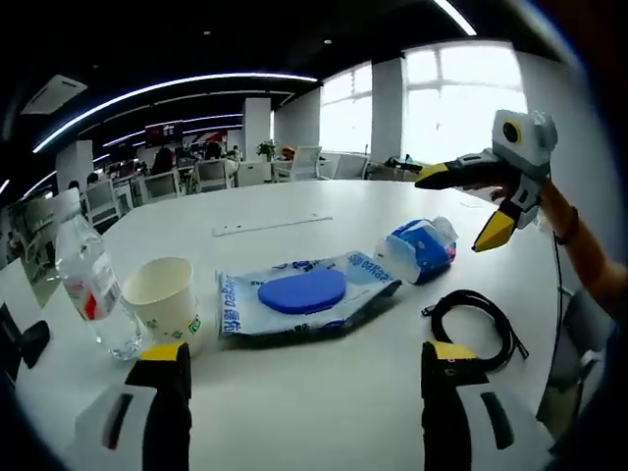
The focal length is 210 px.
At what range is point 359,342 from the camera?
195mm

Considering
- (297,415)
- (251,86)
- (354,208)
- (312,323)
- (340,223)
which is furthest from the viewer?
(251,86)

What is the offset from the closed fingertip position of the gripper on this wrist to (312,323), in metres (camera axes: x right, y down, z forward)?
(0.004, 0.022, 0.070)

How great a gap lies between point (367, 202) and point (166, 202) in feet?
2.81

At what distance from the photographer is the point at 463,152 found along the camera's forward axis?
158.5cm

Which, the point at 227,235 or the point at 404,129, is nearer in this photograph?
the point at 227,235

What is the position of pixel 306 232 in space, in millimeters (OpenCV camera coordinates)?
(-9, -37, 449)

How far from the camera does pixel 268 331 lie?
0.18 meters

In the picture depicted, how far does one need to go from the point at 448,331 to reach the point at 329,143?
420.3 cm

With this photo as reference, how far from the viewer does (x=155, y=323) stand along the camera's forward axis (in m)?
0.12

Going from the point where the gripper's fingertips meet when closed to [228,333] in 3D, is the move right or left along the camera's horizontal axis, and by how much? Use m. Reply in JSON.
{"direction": "left", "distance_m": 0.077}

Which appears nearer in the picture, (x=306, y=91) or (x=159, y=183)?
(x=159, y=183)

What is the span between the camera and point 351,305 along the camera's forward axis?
8.47 inches

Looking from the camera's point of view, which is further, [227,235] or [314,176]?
[314,176]

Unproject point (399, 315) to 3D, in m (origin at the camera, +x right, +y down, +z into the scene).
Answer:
(0.108, 0.081, 0.228)

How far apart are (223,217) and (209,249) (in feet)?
0.64

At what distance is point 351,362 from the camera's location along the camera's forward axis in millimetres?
173

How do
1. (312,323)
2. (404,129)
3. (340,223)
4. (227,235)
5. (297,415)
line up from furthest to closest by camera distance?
(404,129) > (340,223) > (227,235) > (312,323) > (297,415)

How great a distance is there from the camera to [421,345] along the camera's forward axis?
18.3cm

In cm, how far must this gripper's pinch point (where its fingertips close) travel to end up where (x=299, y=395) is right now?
7.5

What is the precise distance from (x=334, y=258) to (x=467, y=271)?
10.42 inches

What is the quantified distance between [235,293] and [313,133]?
15.034ft

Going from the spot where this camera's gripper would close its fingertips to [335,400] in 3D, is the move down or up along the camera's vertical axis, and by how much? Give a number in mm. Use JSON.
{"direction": "down", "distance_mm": 75}

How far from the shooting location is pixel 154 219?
1.788ft

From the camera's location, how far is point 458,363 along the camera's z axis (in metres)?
0.07

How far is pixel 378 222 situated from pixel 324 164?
8.420 feet

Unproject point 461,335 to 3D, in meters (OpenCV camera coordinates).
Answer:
(0.183, 0.104, 0.186)
